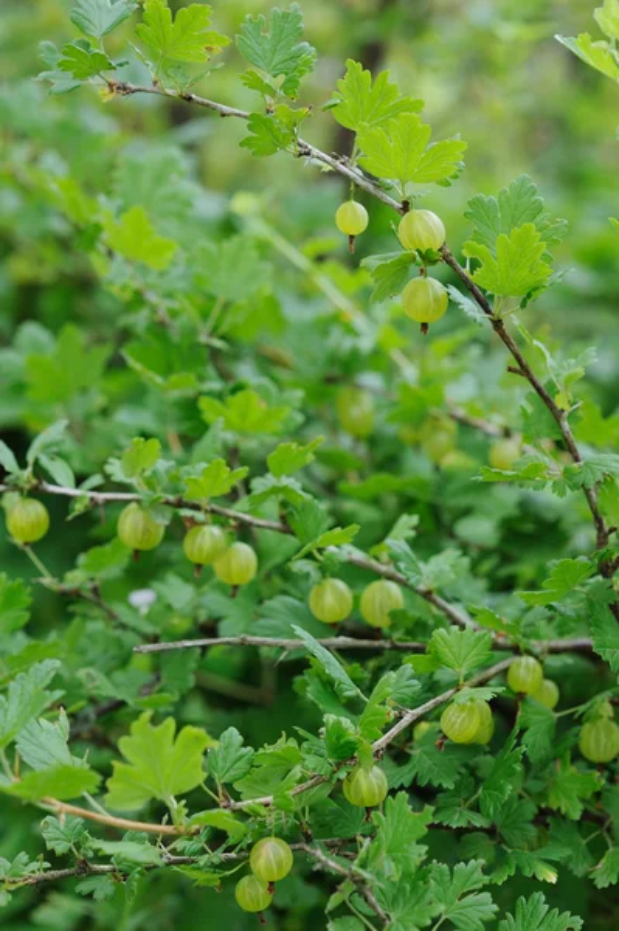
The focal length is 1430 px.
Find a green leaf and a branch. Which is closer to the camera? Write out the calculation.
Green leaf: at (408, 152), depth ≈ 45.0 cm
Branch: at (348, 643), depth ≈ 52.1 cm
Compare the depths: 45.0 < 52.1
Answer: green leaf
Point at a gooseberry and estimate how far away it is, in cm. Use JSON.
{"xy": [424, 300], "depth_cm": 47.1}
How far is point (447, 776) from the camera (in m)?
0.49
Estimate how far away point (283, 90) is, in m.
0.46
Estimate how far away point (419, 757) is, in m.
0.49
